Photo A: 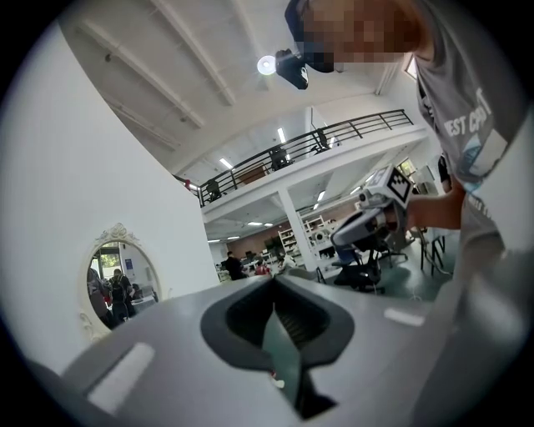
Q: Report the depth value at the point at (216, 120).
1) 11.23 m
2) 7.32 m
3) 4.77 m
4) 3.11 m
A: 4) 3.11 m
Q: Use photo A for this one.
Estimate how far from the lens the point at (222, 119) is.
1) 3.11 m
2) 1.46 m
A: 1) 3.11 m
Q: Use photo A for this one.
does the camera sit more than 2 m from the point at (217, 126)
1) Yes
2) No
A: 1) Yes
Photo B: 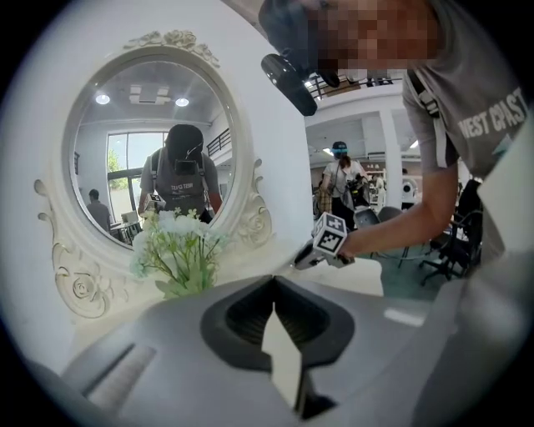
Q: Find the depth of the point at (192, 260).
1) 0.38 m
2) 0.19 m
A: 2) 0.19 m
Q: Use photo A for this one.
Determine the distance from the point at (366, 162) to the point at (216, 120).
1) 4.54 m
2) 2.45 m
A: 1) 4.54 m
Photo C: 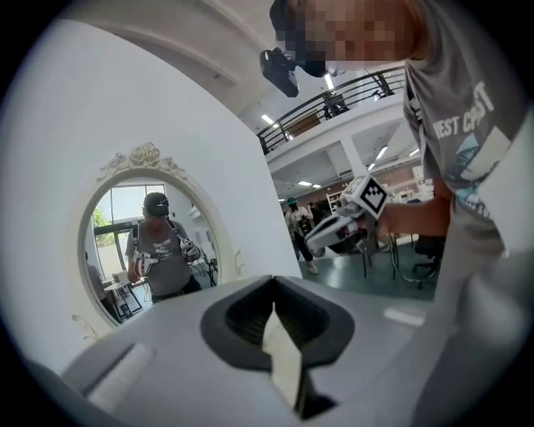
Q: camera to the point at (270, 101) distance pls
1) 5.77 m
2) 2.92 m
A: 2) 2.92 m
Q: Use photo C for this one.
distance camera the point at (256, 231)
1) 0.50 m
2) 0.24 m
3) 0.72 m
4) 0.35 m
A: 3) 0.72 m
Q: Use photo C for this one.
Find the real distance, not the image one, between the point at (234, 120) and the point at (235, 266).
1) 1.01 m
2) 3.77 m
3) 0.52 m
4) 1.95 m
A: 1) 1.01 m
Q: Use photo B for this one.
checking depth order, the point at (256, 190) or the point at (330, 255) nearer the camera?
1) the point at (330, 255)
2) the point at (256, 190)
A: 1) the point at (330, 255)
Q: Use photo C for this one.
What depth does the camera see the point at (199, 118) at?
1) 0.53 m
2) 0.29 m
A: 1) 0.53 m
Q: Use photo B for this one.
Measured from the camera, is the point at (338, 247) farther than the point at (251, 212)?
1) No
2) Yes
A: 1) No
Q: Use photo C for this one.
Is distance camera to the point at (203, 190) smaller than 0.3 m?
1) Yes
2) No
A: 2) No
